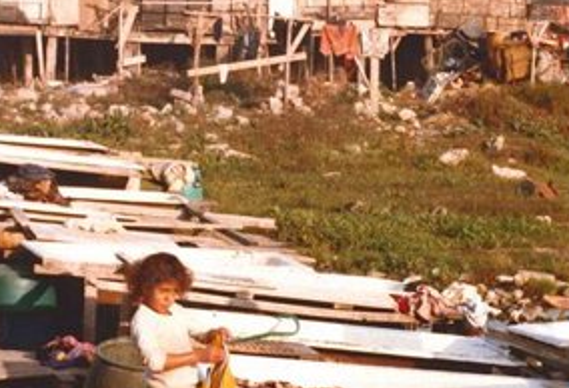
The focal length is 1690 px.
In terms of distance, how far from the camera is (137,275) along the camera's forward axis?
6.69m

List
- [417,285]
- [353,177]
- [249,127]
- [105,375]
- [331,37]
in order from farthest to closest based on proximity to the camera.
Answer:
[331,37], [249,127], [353,177], [417,285], [105,375]

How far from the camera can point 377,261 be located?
1389cm

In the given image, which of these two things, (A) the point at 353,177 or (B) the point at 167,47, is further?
(B) the point at 167,47

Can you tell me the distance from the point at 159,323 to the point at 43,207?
5.96m

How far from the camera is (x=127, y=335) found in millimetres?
8745

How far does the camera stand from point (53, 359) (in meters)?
9.68

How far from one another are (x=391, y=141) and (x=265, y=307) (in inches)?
522

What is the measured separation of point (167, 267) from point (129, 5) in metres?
25.9

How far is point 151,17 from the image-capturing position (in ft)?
108

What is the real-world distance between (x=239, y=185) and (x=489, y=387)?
10.3 m

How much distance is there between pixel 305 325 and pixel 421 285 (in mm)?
1763

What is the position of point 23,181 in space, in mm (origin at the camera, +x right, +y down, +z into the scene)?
(-2036, -98, 13314)

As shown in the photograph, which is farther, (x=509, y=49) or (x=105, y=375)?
(x=509, y=49)

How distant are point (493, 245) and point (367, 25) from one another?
1763 centimetres

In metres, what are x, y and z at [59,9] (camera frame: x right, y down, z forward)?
(-4.19, -3.44, 31.98)

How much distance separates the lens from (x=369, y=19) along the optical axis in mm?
34851

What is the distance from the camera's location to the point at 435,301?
995cm

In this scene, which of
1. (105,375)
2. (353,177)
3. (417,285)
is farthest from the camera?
(353,177)

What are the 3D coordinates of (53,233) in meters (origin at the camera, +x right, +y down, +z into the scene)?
(-1.52, 0.26, 11.19)

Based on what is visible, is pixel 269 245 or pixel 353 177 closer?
pixel 269 245

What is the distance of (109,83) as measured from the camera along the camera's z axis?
29151 millimetres

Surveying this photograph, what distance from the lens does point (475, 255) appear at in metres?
14.5
